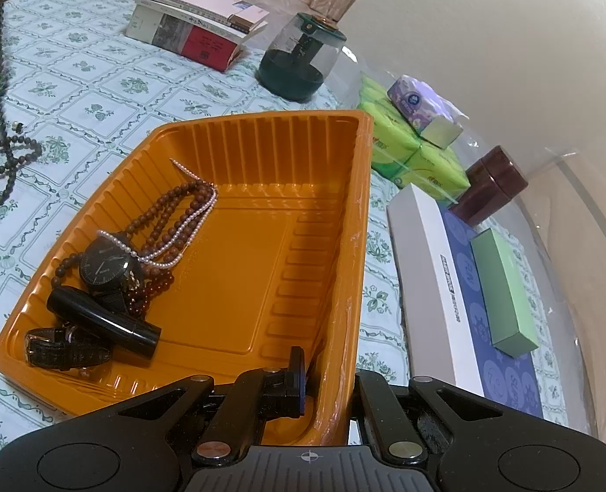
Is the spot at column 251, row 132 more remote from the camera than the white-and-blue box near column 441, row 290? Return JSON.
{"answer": false}
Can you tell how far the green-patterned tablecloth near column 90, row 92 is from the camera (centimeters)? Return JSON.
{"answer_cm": 31.6}
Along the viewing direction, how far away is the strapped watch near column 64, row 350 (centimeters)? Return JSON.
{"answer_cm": 14.7}
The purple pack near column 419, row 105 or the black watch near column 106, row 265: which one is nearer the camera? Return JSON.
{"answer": "black watch"}
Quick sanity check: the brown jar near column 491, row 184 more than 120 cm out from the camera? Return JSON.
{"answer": false}
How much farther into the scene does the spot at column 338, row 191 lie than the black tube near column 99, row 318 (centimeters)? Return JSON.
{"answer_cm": 10.9}
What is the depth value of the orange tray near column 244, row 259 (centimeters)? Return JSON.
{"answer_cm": 23.4}
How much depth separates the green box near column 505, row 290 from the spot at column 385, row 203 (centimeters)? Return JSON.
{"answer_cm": 11.1}
